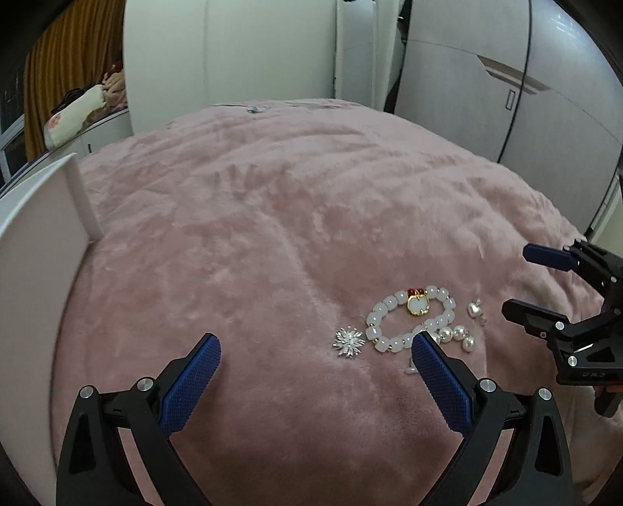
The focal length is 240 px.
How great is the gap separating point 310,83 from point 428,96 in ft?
2.731

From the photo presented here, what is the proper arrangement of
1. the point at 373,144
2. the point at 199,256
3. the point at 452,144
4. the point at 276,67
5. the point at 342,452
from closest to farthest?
the point at 342,452 < the point at 199,256 < the point at 373,144 < the point at 452,144 < the point at 276,67

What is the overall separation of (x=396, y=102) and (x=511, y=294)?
188.4 centimetres

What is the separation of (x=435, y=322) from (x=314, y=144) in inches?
12.21

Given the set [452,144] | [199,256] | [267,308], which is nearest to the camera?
[267,308]

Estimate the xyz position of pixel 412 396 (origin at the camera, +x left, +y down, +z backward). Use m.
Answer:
(-0.061, 0.079, -0.125)

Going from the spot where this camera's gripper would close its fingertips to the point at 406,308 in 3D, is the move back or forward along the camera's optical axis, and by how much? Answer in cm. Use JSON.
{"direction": "forward", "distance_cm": 3.6}

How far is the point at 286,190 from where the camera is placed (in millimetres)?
247

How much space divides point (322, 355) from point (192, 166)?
299mm

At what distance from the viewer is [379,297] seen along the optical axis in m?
0.171

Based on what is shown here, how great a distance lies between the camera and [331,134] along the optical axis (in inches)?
14.73

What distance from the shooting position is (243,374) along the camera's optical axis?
0.400 feet

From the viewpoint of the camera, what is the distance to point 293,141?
1.120ft

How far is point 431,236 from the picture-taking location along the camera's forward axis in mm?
209

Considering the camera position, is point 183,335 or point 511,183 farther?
point 511,183

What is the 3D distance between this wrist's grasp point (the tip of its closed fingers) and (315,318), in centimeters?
2.4

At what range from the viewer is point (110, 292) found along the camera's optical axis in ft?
0.457

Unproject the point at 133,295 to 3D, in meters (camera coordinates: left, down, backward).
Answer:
(0.136, 0.020, -0.141)

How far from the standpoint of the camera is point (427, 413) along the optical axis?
0.116 meters

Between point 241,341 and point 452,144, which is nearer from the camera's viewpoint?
point 241,341

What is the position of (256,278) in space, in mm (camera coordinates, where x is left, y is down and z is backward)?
(41, 7, -169)

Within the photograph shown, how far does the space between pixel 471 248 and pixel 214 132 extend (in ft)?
1.458

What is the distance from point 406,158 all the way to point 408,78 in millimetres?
1630

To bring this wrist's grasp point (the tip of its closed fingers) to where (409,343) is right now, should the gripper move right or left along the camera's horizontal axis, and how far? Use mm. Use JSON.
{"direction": "right", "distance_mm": 65}

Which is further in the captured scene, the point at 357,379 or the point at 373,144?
the point at 373,144

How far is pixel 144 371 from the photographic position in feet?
0.353

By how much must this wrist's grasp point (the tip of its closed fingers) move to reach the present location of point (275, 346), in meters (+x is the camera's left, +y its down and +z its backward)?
(0.023, 0.012, -0.006)
